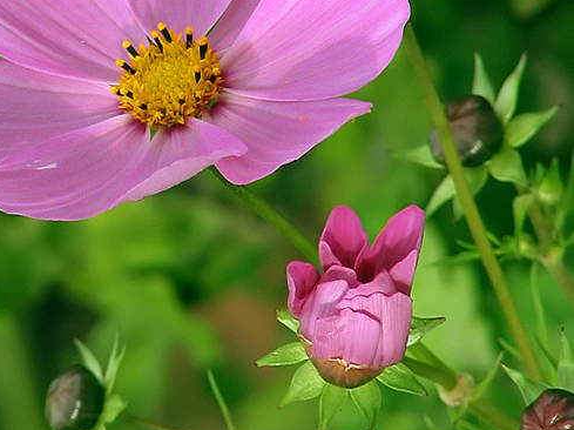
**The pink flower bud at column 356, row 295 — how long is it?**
23 mm

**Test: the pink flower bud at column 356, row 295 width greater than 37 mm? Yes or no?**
No

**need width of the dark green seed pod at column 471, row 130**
11 mm

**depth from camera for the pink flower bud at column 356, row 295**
206 mm

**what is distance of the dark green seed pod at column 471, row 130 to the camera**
245 mm

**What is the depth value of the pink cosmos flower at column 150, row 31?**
255 mm

